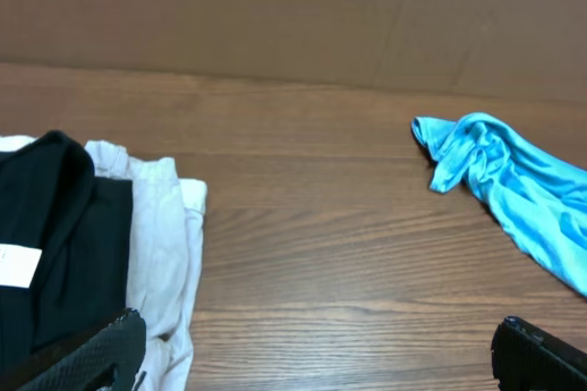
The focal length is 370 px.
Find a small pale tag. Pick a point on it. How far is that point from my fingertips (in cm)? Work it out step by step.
Where the fingertips would meet: at (318, 329), depth ≈ 9.5 cm
Small pale tag: at (7, 262), depth ≈ 23.6 cm
Ahead = object depth - fingertip depth = 23.6 - 9.5 = 14.1 cm
Right of the fingertips ≈ -20.3 cm
Down from the fingertips ≈ 0.7 cm
Distance = √(ahead² + right² + down²) = √(14.1² + (-20.3)² + 0.7²) = 24.7 cm
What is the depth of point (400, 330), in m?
0.393
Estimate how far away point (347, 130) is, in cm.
56.1
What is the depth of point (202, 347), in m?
0.350
